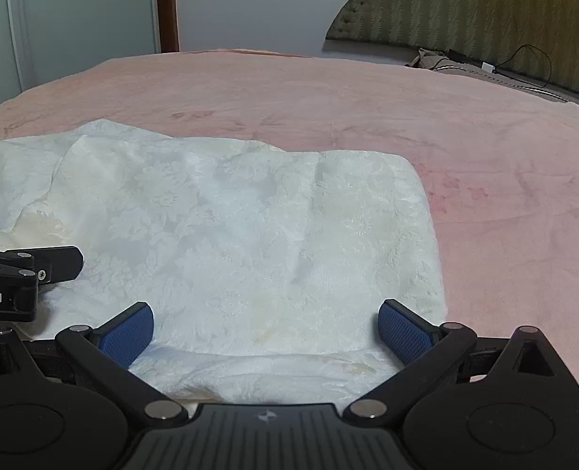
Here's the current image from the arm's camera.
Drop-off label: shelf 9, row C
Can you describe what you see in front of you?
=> A pale, whitish piece of soft fabric or a cushion lies on a wide pink surface that looks like a bed, with black gripper parts with blue pads in the foreground and some dark cables at the back.
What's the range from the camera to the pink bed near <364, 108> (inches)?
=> 16.2
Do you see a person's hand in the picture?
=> No, there is no person's hand in view.
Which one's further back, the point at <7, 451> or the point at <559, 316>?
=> point at <559, 316>
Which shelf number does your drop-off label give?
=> Shelf 9
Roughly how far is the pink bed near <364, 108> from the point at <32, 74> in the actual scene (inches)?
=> 41.3
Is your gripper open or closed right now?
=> It's open.
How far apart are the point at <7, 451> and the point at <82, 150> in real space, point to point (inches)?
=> 9.4
